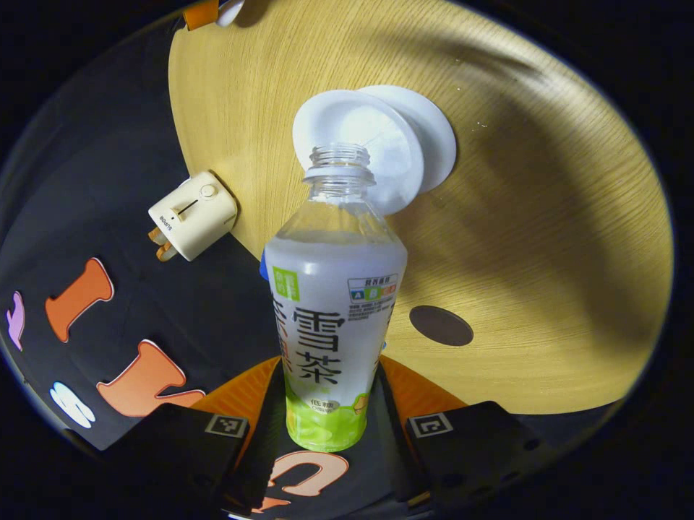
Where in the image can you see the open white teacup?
(389,159)

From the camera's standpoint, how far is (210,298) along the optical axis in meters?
0.533

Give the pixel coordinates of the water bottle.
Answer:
(333, 310)

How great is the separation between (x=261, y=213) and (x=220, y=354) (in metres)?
0.429

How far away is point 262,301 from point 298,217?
557 millimetres

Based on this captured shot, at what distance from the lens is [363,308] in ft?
0.275

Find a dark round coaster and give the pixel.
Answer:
(440,326)

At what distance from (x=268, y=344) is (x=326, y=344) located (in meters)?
0.543

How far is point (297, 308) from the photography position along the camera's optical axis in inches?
3.29

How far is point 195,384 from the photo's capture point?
413mm

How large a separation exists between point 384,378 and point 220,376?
1.811ft

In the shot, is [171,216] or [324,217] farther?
[171,216]

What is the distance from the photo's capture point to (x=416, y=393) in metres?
0.094

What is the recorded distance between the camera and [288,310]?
0.087 m

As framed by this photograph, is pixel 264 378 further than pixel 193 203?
No

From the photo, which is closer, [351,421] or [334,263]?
[334,263]

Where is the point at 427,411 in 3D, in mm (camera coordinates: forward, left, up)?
(77, -38, -76)

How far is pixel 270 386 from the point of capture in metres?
0.099

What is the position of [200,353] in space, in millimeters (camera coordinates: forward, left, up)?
(463, 373, -276)

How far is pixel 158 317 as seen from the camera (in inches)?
17.55
